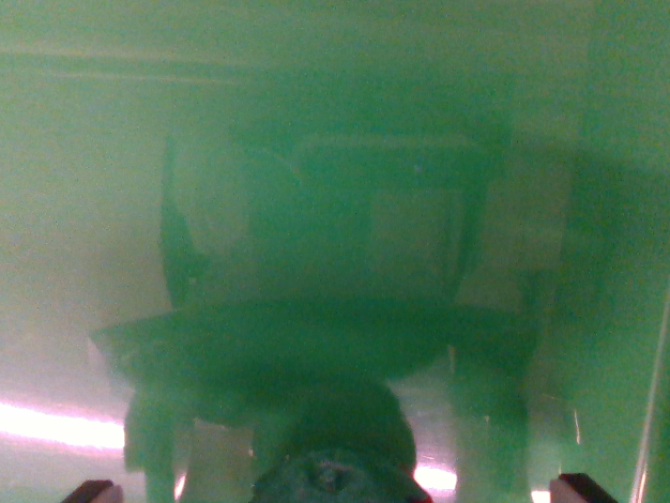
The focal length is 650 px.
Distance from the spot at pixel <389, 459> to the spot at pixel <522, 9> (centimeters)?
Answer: 10.4 cm.
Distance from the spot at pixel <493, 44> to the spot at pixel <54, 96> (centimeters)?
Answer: 9.4 cm.
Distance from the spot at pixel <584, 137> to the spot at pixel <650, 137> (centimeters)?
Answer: 1.4 cm.
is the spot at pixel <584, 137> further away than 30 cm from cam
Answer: No.
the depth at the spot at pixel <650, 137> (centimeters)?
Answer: 14.3 cm.
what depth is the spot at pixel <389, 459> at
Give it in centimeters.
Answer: 15.5 cm.
